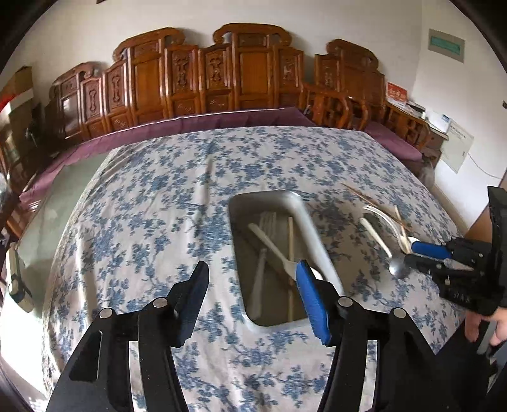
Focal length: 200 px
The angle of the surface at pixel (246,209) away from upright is 20°.
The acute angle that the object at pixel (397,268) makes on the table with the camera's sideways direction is 78°.
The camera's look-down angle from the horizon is 44°.
